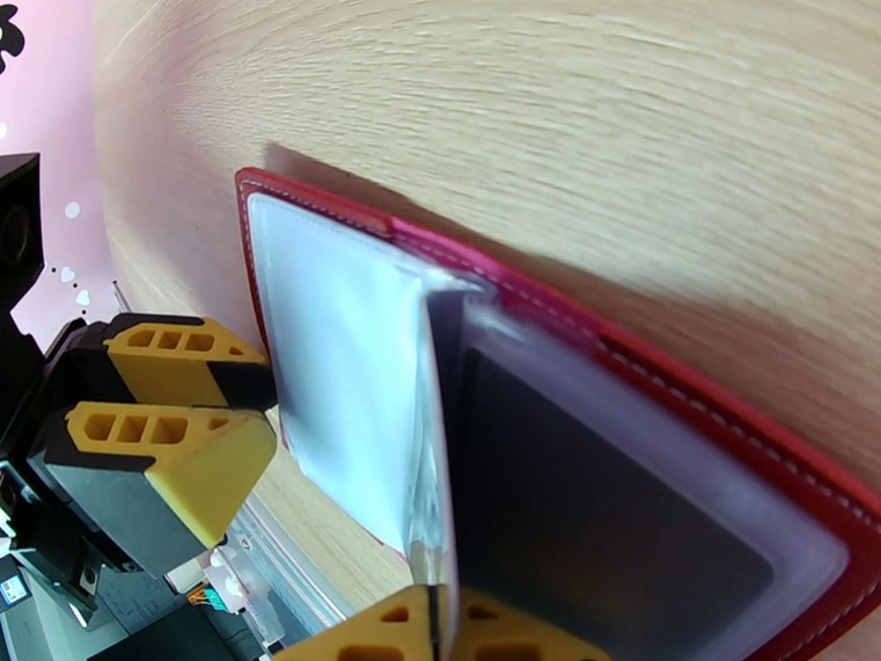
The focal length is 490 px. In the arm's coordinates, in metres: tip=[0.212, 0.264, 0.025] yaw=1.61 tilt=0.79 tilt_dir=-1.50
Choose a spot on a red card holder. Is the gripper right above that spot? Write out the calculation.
Red card holder: pixel (788, 465)
Where the gripper would land: (483, 575)
Offset right in the picture ≈ 0.044 m
Offset up in the picture ≈ 0.051 m
Picture right, in the arm's axes = (cos(yaw), sin(yaw)) = (cos(1.61), sin(1.61)) = (-0.039, 0.999)
Picture up, in the arm's axes = (-sin(yaw), cos(yaw)) = (-0.999, -0.039)
Move = offset right · picture right + offset up · picture up = 0.044 · (-0.039, 0.999) + 0.051 · (-0.999, -0.039) = (-0.053, 0.042) m
New position = tip + move = (0.212, 0.264) + (-0.053, 0.042) = (0.159, 0.306) m
Length of the move = √((-0.053)² + 0.042²) = 0.068 m
Lined up (within 0.02 m)? 0.068 ≥ 0.02, so no
